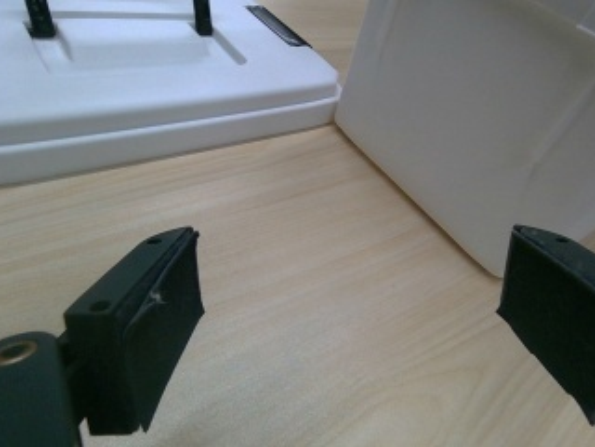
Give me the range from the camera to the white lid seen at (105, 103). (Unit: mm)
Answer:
218 mm.
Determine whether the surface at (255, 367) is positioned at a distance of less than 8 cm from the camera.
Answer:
No.
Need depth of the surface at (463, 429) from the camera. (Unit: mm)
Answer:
169 mm.
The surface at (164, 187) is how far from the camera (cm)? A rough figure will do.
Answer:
23 cm.
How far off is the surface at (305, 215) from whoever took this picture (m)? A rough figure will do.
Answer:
0.24 m.
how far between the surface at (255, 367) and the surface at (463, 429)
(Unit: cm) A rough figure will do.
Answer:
9 cm.
